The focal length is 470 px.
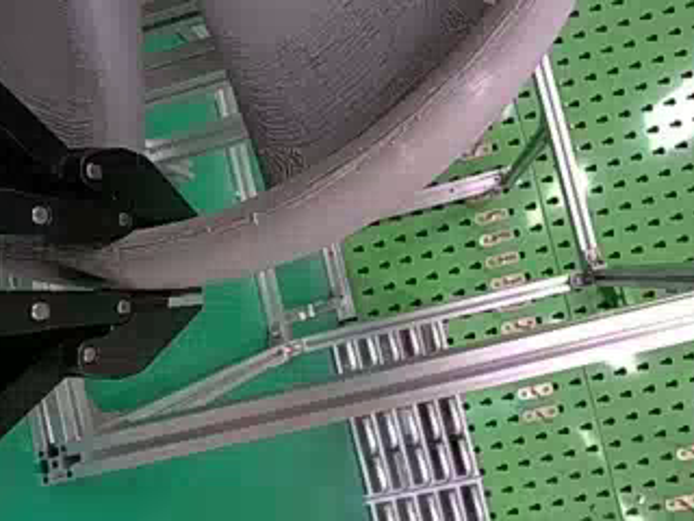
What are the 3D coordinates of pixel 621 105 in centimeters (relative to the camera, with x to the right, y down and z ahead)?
(61.1, -34.6, 98.8)

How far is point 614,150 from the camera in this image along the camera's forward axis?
987 millimetres

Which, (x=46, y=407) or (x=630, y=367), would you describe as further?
(x=630, y=367)

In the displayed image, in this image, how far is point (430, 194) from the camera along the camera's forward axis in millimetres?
1021

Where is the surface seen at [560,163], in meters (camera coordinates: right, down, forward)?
(0.274, -0.124, 0.578)

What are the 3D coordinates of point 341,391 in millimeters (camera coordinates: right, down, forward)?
(-2, 66, 237)

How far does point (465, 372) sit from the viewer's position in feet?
0.744

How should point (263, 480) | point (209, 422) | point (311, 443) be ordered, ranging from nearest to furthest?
point (209, 422) → point (263, 480) → point (311, 443)

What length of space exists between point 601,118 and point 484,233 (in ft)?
1.201

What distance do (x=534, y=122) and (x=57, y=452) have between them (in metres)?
1.039

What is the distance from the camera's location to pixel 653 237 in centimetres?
96.6

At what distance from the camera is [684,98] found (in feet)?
3.162

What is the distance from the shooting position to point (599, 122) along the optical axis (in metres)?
0.995

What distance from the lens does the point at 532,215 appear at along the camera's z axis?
1014 mm

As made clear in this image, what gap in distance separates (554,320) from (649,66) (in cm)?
60.5

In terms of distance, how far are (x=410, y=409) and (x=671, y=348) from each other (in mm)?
592

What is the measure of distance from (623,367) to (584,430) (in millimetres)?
163

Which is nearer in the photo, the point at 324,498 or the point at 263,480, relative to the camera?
the point at 263,480

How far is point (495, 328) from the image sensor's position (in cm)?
101.9

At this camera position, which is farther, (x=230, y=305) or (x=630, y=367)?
(x=630, y=367)

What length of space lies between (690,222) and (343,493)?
910 millimetres

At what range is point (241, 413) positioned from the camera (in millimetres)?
247

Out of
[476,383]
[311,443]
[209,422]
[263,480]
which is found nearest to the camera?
[476,383]
